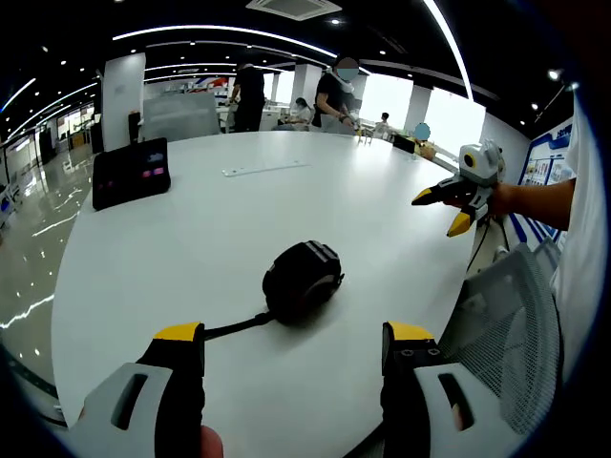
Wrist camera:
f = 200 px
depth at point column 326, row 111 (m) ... 1.42
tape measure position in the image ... column 303, row 277
